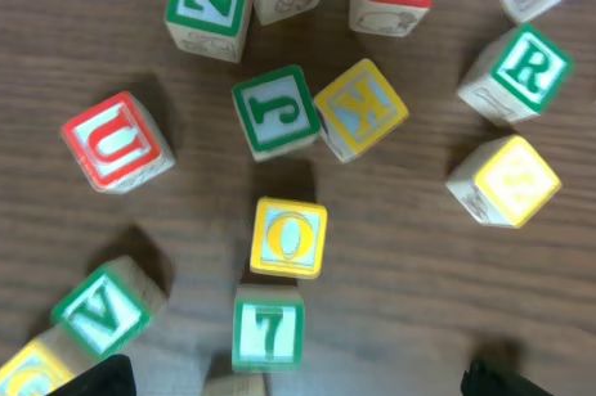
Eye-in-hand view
To grasp the yellow block at <291, 220>, the gripper must open about 2.9 centimeters.
Edge to edge, the wooden block at <361, 107> spans 3.5 centimeters.
Measured point to point, the wooden block at <361, 107> and the yellow block at <291, 220> are 5.6 centimeters apart.
